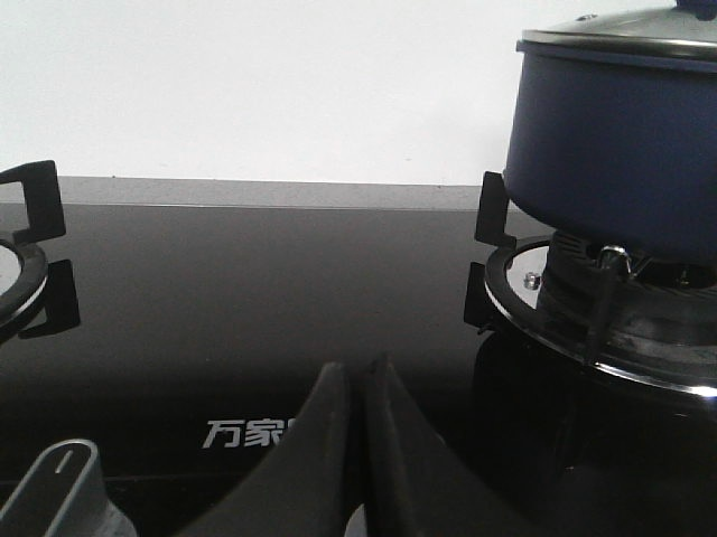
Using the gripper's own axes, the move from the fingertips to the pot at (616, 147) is 113 millimeters right, 28 millimeters up and 140 millimeters forward.
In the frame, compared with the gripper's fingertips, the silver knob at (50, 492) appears lower.
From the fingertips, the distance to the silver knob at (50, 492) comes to 104 millimeters.
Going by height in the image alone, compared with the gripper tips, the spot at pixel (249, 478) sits lower.
